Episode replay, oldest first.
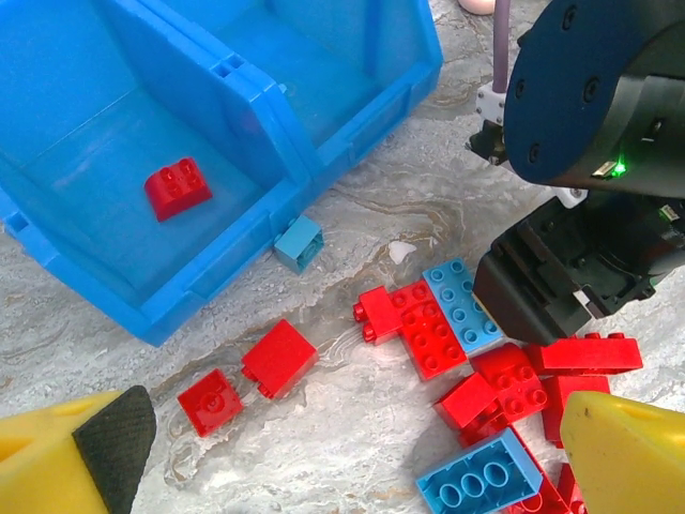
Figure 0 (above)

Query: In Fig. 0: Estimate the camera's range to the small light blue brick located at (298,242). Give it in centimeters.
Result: 30.1
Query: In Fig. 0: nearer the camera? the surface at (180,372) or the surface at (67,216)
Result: surface at (180,372)
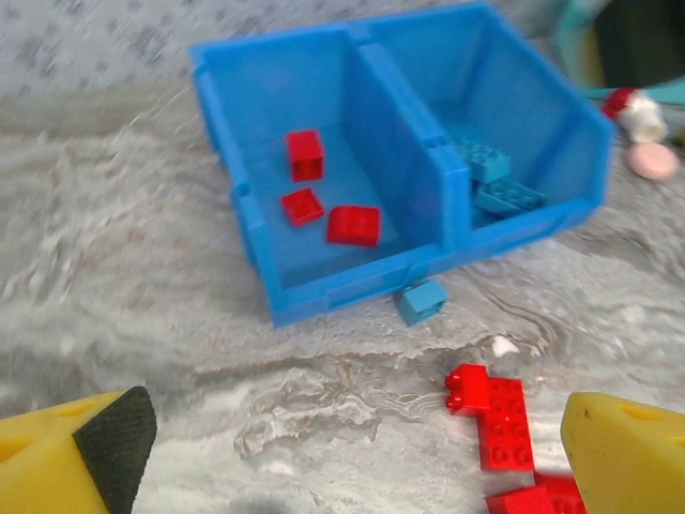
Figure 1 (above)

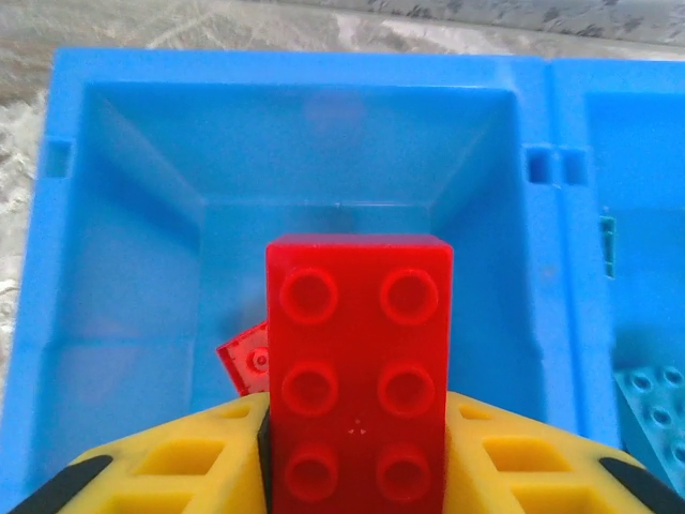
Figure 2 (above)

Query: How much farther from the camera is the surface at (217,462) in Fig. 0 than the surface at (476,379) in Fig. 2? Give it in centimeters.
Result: 11.5
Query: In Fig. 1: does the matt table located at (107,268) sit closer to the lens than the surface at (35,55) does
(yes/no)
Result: yes
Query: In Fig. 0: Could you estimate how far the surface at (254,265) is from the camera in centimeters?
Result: 32.8
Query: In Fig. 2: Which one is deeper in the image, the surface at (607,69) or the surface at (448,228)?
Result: surface at (448,228)
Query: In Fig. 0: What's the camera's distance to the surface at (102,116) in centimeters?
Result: 38.1
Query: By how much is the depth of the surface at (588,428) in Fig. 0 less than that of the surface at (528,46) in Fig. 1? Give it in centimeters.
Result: 31.1
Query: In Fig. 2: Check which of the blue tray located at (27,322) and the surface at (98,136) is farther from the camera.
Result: surface at (98,136)
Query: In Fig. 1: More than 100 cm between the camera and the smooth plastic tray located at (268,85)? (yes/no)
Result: no
